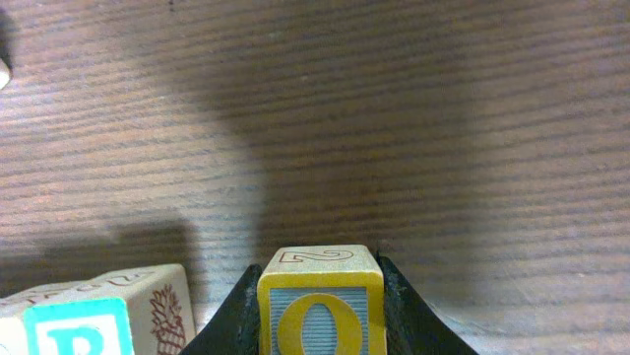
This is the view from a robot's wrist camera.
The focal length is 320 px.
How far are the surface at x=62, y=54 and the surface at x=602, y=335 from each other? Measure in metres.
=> 0.201 metres.
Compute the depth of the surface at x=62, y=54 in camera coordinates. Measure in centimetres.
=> 11.5 centimetres.
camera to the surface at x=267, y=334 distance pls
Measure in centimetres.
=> 7.6 centimetres.
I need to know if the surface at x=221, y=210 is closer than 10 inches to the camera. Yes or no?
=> Yes.
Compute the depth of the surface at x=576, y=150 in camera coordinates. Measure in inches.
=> 3.7 inches.
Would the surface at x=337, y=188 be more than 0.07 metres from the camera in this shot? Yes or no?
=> Yes.
